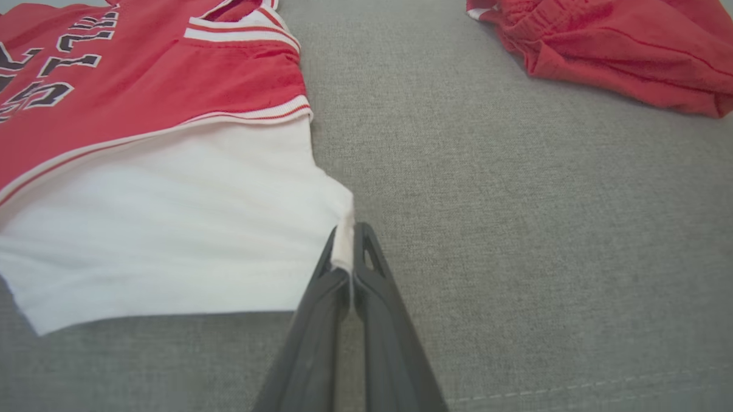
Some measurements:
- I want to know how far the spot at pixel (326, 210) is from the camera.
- 13.3cm
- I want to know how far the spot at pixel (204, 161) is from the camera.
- 15.5cm
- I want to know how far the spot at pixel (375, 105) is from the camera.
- 18.2cm
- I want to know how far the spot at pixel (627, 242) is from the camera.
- 13.0cm
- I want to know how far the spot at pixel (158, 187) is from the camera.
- 14.4cm
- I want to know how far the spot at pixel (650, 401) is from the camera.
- 9.1cm
